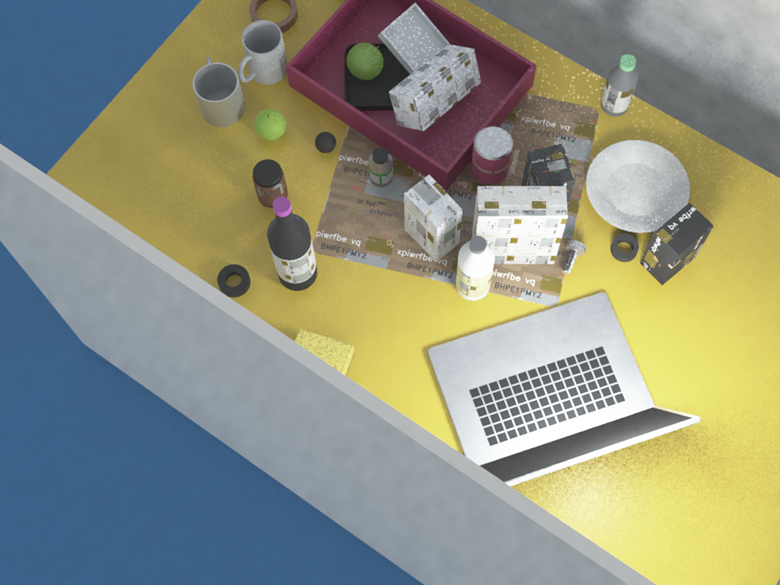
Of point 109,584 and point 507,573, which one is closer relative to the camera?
point 507,573

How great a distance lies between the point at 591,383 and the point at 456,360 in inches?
9.86

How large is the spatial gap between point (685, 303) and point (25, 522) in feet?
5.326

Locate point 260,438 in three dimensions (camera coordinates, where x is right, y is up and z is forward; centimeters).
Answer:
(-26.3, -29.7, 237.9)

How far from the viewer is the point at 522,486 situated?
6.850ft

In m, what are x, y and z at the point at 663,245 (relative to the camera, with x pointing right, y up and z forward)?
(0.494, 0.085, 2.112)

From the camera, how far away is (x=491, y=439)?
6.911 ft

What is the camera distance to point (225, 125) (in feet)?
7.741

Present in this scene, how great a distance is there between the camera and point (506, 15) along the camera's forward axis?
2.763 metres

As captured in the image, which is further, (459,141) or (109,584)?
(109,584)

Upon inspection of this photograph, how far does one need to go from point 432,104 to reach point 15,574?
148.1 cm

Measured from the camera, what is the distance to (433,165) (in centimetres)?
224.9

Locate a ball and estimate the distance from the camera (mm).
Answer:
[325,142], 2303 mm

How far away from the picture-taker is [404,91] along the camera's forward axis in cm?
224.0

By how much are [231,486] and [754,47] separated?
1.534 m

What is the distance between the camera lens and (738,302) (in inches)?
86.97

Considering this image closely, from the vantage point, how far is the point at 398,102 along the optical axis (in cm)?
225.2
